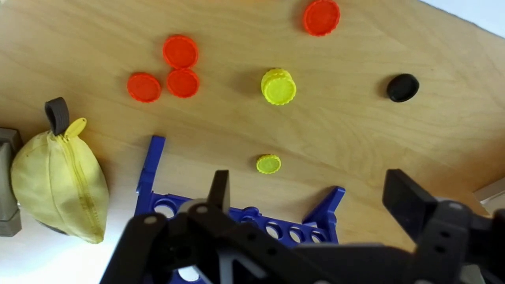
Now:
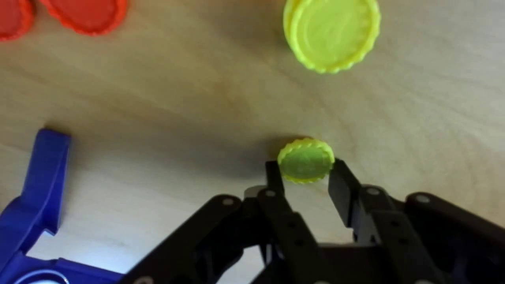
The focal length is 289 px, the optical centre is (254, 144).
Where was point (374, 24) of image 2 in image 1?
[294, 87]
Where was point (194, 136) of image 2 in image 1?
[224, 133]
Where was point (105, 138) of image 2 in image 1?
[182, 137]
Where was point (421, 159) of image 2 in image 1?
[331, 133]
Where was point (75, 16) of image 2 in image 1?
[179, 91]
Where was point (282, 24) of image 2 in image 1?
[260, 85]
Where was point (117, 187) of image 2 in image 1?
[184, 161]
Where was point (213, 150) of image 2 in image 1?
[233, 138]
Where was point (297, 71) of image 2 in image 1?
[269, 102]
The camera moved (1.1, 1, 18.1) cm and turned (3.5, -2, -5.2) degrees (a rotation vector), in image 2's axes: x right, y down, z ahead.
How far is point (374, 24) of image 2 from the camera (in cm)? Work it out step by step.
In image 1: (294, 87)
Lens distortion: small
Corrected for the turn = (294, 87) rotated by (-3.5, 2, 5.2) degrees = (308, 109)
Disparity in y = 109 − 24 = 85 px
Pixels from centre = 109 − 144 = -35 px
Depth = (focal length × move down − pixels from centre × move ahead) ÷ disparity = (289 × 1 − (-35) × 18.1) ÷ 85 = (289 − (-633.5)) ÷ 85 = 922.5 ÷ 85 = 10.9 cm
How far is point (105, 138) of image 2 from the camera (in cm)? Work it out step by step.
In image 1: (182, 137)
Lens distortion: small
Corrected for the turn = (182, 137) rotated by (-3.5, 2, 5.2) degrees = (193, 149)
Disparity in x = 193 − 105 = 88 px
Pixels from centre = 193 − 254 = -61 px
Depth = (focal length × move right − pixels from centre × move ahead) ÷ disparity = (289 × 1.1 − (-61) × 18.1) ÷ 88 = (317.9 − (-1104.1)) ÷ 88 = 1422 ÷ 88 = 16.2 cm
